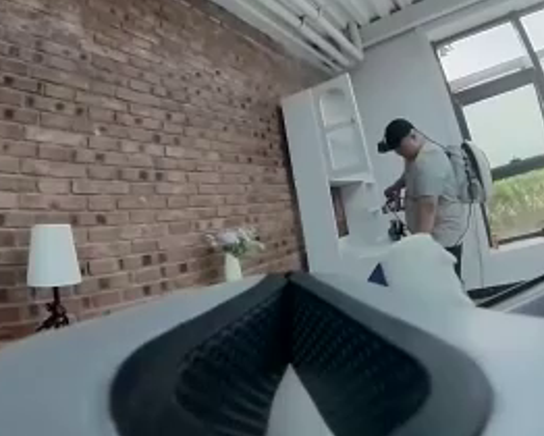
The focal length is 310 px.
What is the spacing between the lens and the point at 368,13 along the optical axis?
2695 mm

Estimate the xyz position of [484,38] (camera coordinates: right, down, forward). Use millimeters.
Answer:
(2292, -1754, 2546)

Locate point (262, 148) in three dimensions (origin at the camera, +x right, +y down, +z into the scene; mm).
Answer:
(-63, -458, 2057)

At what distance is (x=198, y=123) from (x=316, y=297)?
164.6 centimetres

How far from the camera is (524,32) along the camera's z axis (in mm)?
2289

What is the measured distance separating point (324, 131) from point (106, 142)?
1375 mm

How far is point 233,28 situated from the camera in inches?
76.62

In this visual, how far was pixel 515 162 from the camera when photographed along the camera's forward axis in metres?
2.668

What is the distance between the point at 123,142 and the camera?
4.084 feet

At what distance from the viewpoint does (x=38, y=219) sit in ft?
3.144

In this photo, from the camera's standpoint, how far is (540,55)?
2296 mm

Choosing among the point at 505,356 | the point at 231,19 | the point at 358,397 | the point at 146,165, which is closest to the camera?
the point at 505,356

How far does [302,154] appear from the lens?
2142mm

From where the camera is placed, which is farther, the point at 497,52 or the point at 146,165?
the point at 497,52

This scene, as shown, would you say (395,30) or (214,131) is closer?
(214,131)

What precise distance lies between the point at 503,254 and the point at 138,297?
3101 millimetres

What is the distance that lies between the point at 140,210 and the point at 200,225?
1.110 ft

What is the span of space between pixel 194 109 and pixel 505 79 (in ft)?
10.014

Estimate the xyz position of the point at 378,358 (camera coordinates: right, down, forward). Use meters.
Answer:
(0.027, 0.037, 0.080)

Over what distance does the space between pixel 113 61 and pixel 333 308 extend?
150.0 centimetres

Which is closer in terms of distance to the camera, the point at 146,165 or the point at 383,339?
the point at 383,339

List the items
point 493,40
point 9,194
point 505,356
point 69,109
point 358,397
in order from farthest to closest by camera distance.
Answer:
point 493,40
point 69,109
point 9,194
point 358,397
point 505,356

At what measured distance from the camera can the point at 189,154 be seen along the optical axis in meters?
1.544
